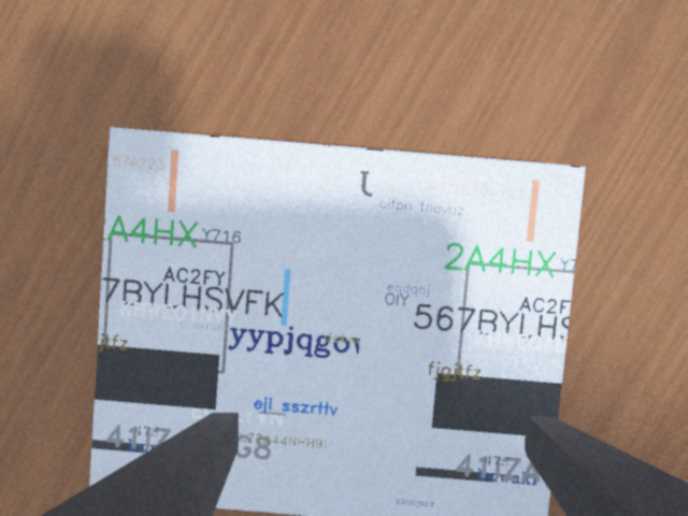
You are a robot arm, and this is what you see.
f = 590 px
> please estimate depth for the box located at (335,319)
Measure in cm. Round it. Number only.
25
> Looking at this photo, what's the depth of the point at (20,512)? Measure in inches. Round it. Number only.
12
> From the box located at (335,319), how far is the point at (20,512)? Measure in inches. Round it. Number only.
8
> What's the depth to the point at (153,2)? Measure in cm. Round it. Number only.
28
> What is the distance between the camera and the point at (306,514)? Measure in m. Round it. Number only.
0.25
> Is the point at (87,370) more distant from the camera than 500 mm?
no
